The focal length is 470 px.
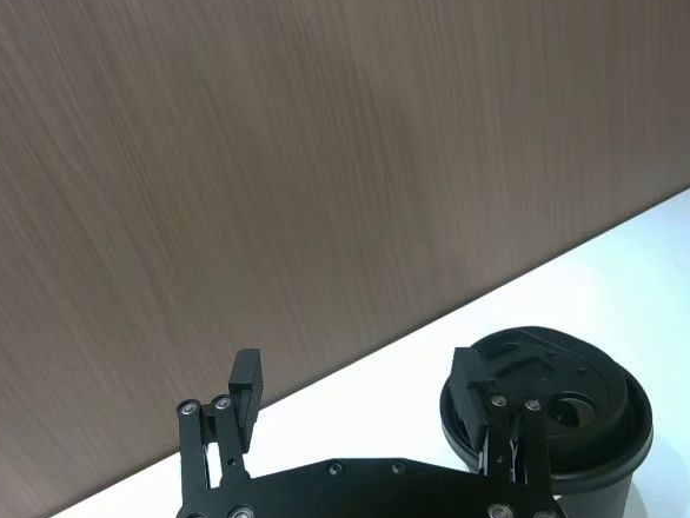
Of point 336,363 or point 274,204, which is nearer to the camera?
point 274,204

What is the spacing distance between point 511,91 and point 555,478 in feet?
1.142

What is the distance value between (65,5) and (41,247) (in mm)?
147

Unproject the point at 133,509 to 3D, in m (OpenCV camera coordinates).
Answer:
(-0.158, 0.187, 0.337)

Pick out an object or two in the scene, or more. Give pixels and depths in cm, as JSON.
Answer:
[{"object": "cup", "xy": [566, 444], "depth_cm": 17.7}]

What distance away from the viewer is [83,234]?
0.305 metres

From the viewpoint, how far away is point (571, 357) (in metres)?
0.212

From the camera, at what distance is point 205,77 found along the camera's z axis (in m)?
0.311

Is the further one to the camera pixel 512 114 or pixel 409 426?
pixel 512 114

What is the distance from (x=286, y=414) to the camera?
1.288 feet

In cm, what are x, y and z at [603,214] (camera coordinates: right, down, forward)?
(29.4, -5.0, 52.7)

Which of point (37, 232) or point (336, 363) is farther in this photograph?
point (336, 363)

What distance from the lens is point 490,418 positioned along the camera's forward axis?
0.497ft

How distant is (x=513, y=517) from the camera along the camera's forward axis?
0.112 m

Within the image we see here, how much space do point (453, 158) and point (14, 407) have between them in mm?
394

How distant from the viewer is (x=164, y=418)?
366mm

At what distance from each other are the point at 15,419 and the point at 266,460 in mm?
179

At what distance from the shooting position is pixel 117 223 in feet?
1.024
